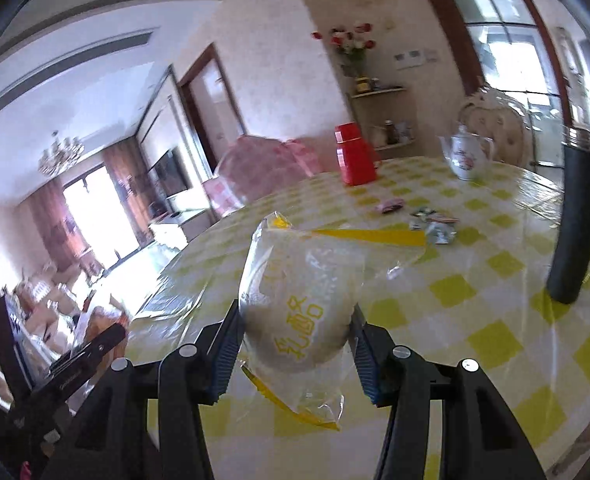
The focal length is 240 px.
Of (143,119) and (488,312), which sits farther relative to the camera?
(143,119)

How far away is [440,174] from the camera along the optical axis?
71.7cm

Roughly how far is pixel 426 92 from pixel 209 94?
7.428ft

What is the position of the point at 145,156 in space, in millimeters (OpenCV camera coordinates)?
(-3318, -1860, 4364)

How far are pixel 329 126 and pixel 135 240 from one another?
16.517ft

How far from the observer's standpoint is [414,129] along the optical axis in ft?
4.525

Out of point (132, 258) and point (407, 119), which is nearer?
point (407, 119)

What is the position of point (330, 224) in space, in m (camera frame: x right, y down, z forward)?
(0.093, -0.042, 0.634)

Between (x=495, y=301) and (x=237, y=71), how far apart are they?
2.221 metres

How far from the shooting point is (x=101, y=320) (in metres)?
0.176

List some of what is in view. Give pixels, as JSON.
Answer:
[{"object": "dark bottle", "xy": [576, 221]}]

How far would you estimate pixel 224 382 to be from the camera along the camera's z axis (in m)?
0.073

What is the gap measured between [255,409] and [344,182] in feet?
2.919

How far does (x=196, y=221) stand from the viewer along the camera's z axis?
3.259 metres

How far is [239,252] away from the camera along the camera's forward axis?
0.653 meters

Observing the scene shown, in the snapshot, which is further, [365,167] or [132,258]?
[132,258]

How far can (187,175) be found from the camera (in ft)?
10.799

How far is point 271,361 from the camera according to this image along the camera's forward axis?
10.0 centimetres
